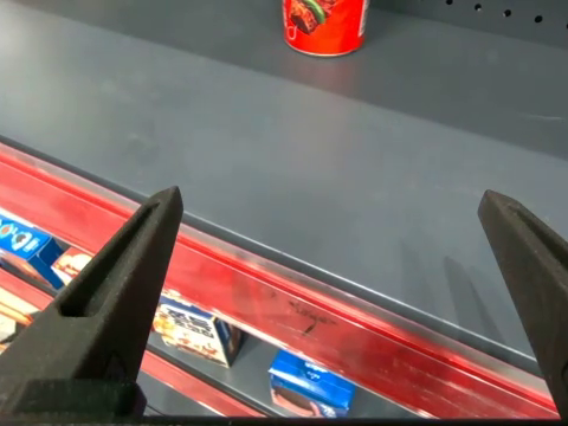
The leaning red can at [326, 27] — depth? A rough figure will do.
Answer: 11 in
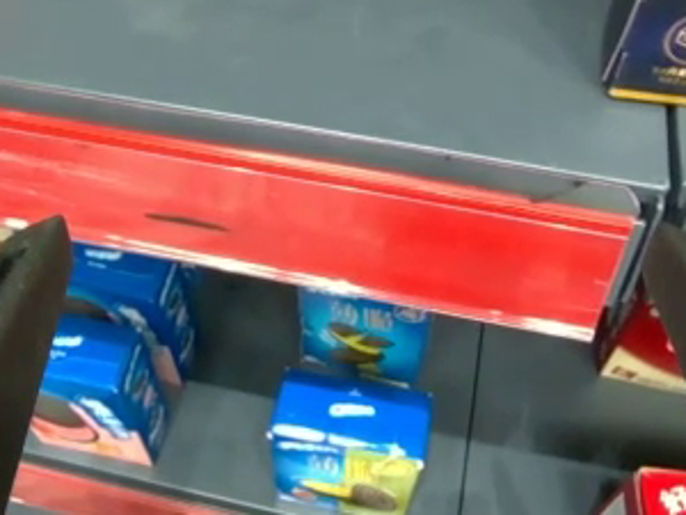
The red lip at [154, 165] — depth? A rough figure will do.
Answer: 9 in
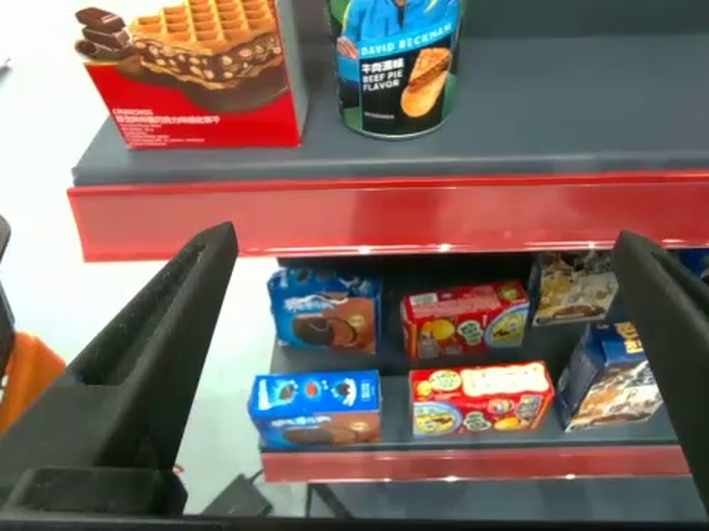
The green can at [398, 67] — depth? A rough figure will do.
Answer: 9 in
